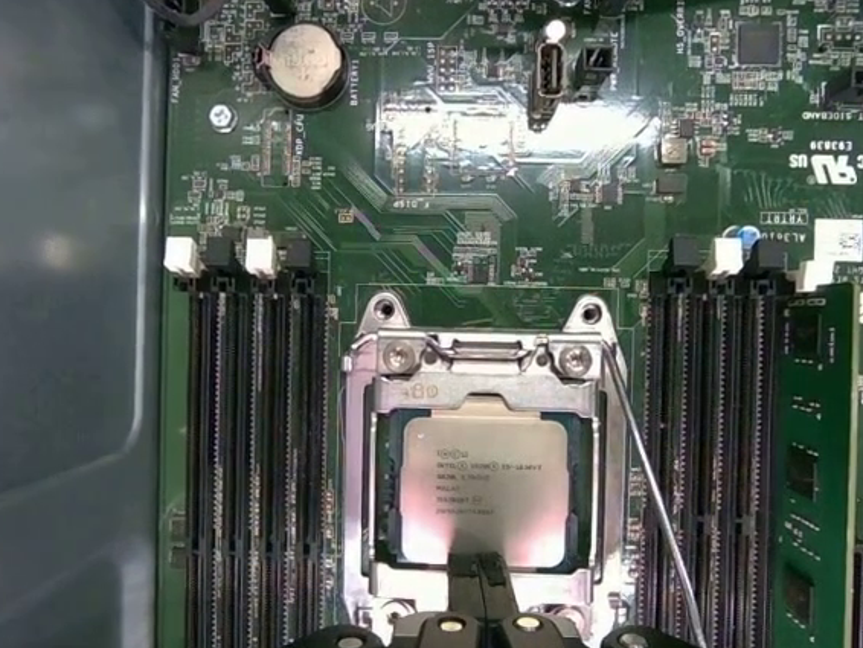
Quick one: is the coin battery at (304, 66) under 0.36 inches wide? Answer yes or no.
no
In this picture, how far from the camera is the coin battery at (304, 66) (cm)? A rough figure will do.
16 centimeters
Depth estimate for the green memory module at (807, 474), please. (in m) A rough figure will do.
0.14 meters
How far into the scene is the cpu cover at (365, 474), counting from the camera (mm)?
163 millimeters
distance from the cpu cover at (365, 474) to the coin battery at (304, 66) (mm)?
111 millimeters
